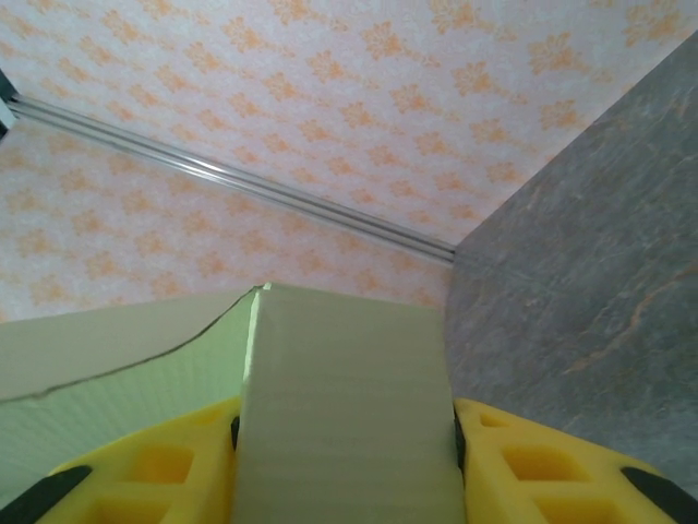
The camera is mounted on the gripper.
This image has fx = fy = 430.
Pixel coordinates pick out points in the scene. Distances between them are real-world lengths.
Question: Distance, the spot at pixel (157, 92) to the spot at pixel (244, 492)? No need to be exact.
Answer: About 811 mm

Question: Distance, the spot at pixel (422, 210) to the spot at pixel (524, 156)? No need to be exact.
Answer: About 248 mm

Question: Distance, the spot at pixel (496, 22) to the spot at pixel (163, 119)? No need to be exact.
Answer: About 621 mm

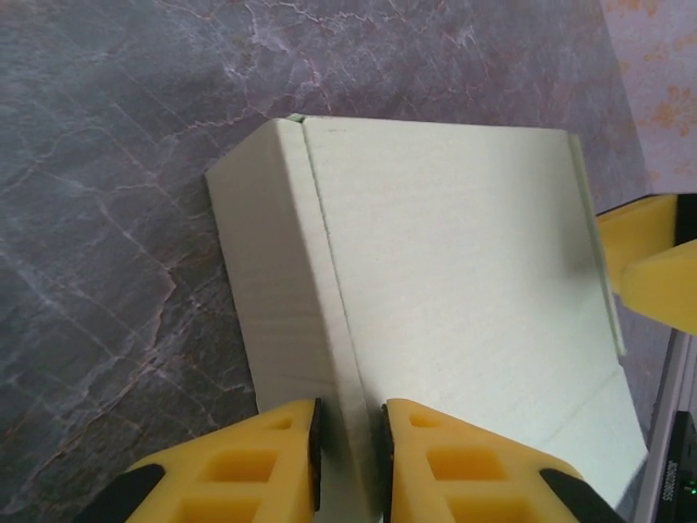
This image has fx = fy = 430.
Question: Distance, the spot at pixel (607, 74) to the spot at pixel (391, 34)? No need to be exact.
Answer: About 366 mm

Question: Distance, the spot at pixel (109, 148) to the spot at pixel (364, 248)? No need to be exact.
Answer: About 65 mm

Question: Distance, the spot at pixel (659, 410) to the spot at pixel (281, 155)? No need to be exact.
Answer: About 472 mm

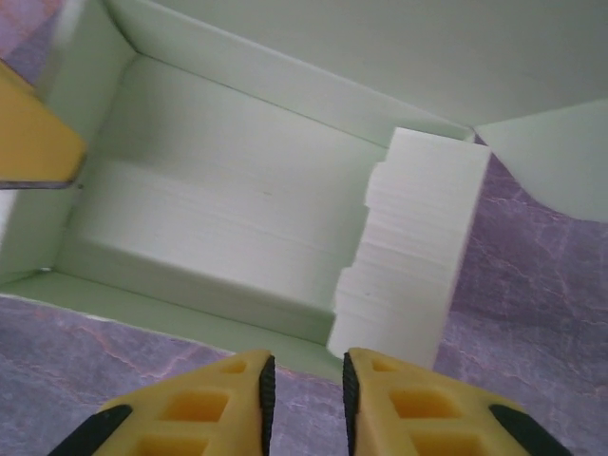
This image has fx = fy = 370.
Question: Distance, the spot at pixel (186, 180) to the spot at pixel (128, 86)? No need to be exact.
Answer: About 46 mm

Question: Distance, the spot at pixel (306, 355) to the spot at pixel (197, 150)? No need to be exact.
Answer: About 98 mm

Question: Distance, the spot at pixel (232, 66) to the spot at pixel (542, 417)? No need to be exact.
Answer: About 261 mm

